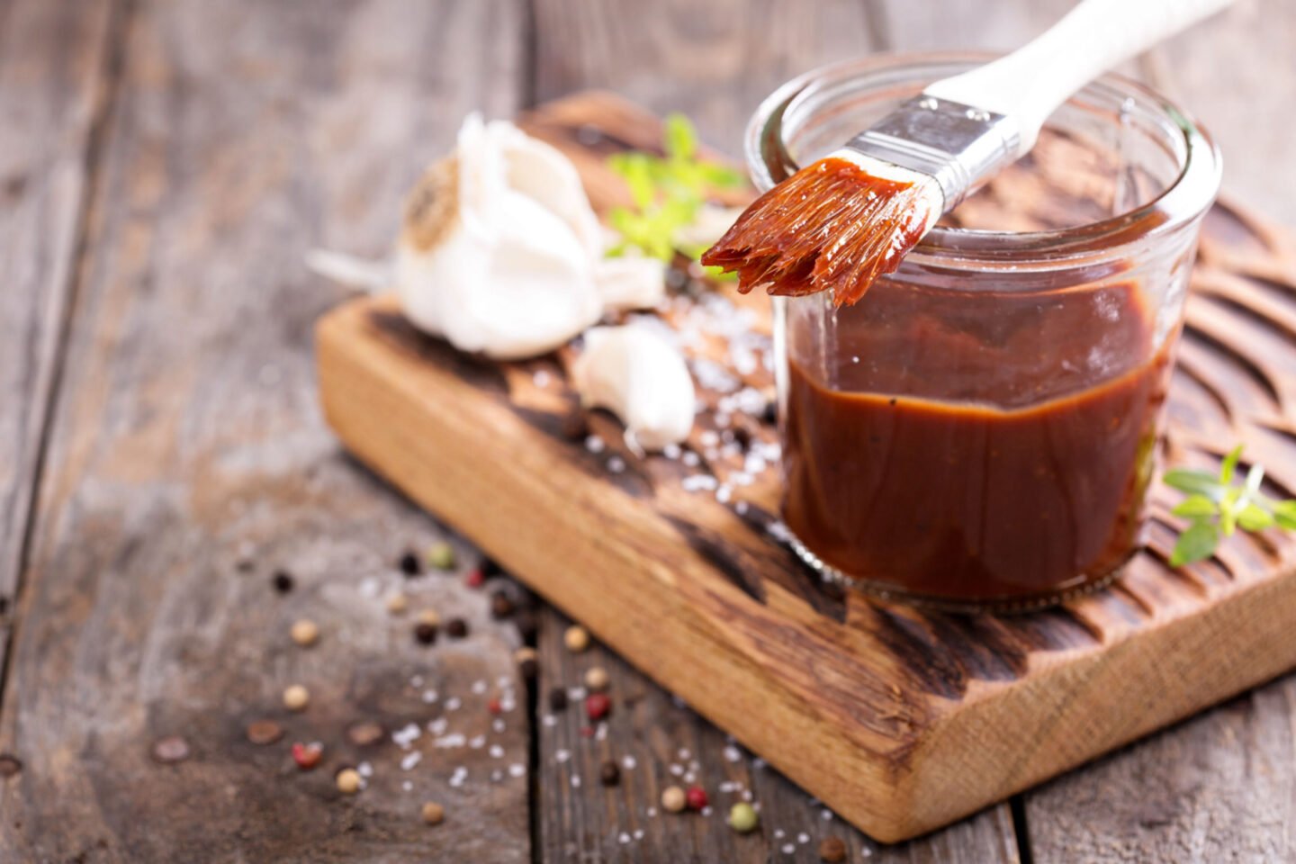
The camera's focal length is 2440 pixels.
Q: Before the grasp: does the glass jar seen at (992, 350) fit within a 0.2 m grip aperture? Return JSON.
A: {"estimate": true}
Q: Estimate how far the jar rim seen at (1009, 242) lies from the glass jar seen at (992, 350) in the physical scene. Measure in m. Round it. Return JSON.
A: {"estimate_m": 0.02}
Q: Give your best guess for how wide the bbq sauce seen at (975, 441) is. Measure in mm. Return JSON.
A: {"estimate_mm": 69}
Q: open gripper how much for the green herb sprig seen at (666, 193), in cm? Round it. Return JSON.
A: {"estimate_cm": 3}
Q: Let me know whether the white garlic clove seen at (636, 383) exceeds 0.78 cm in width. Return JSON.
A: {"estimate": true}
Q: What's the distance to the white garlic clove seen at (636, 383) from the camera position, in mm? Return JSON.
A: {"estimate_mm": 503}
